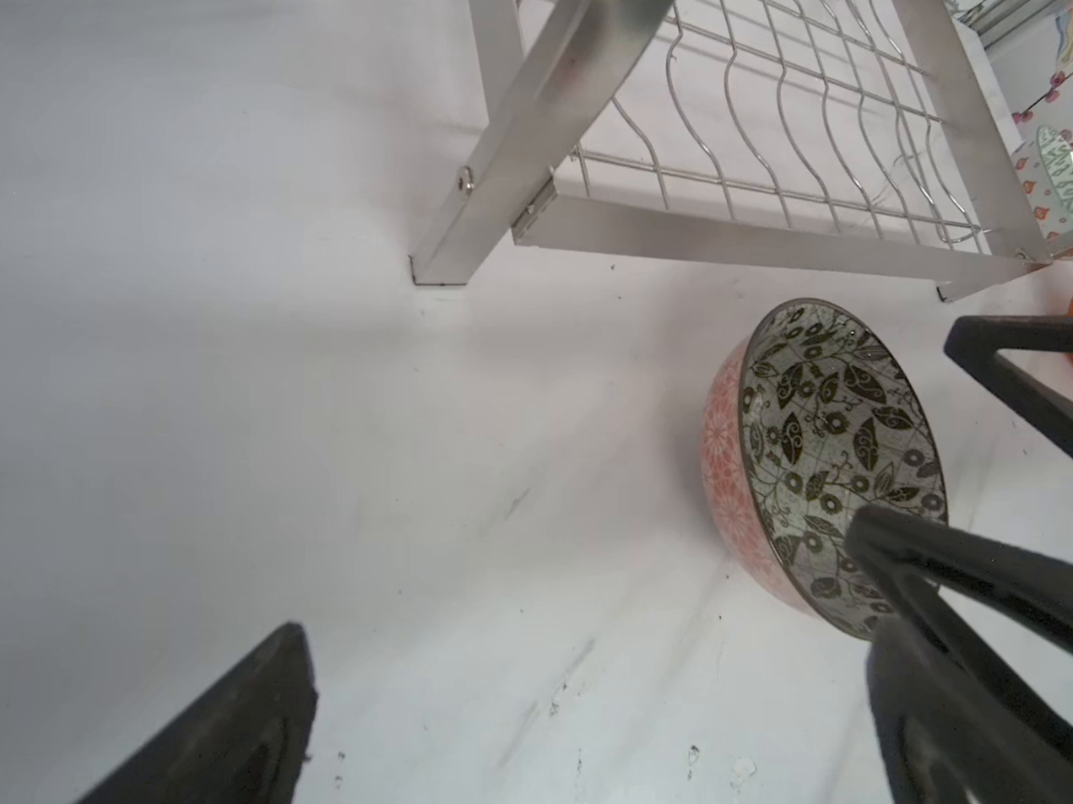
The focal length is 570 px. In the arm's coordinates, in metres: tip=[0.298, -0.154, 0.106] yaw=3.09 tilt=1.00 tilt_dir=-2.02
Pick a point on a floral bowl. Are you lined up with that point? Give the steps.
Floral bowl: at (817, 436)
Going straight down, the gripper lands at: (425, 633)
Offset right in the picture ≈ 0.152 m
Offset up in the picture ≈ 0.069 m
Picture right, in the arm's axes = (cos(yaw), sin(yaw)) = (cos(3.09), sin(3.09)) = (-0.999, 0.052)
Picture up, in the arm's axes = (-sin(yaw), cos(yaw)) = (-0.052, -0.999)
Move = offset right × picture right + offset up × picture up = 0.152 × (-0.999, 0.052) + 0.069 × (-0.052, -0.999) = (-0.155, -0.061) m
New position = tip + move = (0.298, -0.154) + (-0.155, -0.061) = (0.143, -0.215) m
Distance to move = √((-0.155)² + (-0.061)²) = 0.167 m
Lined up (within 0.02 m)? 0.167 ≥ 0.02, so no
